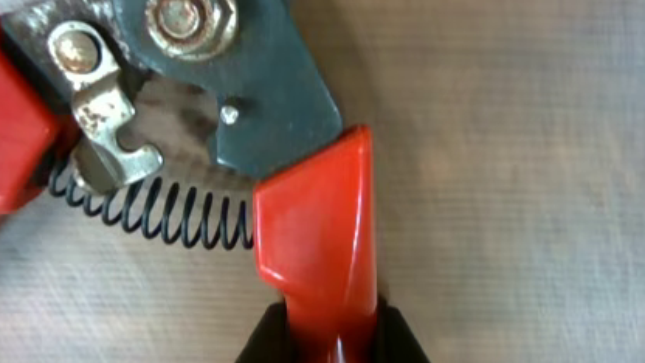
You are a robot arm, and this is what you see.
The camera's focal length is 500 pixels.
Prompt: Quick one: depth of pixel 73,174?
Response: approx. 3.0 inches

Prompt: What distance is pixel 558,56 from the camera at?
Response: approx. 3.0 inches

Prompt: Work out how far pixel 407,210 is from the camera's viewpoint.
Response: approx. 3.4 inches

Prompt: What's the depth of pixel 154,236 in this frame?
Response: approx. 3.4 inches

